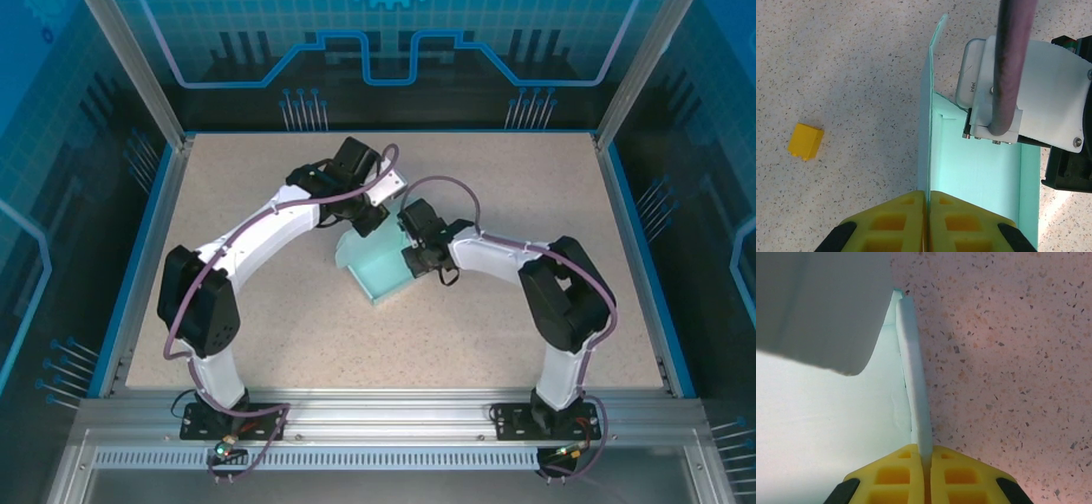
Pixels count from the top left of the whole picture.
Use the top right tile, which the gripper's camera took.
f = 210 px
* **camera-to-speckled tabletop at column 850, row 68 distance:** 0.28 meters
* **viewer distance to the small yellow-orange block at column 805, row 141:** 0.26 meters
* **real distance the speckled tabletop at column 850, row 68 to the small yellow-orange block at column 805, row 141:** 0.11 meters
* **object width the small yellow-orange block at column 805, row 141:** 0.04 meters
